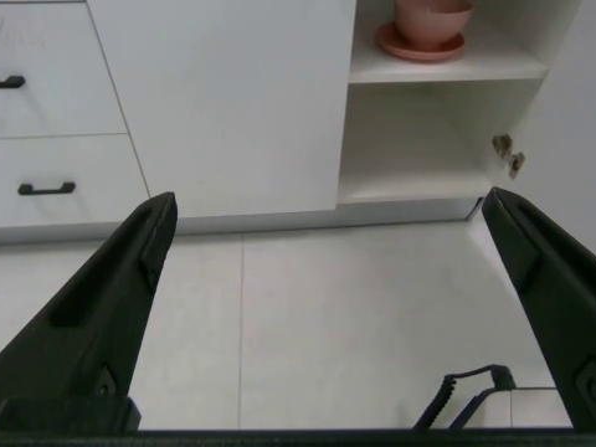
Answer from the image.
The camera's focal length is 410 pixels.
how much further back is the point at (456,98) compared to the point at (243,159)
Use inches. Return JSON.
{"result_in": 8}
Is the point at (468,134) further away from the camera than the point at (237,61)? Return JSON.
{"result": true}
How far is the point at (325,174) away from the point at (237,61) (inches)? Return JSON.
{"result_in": 11}
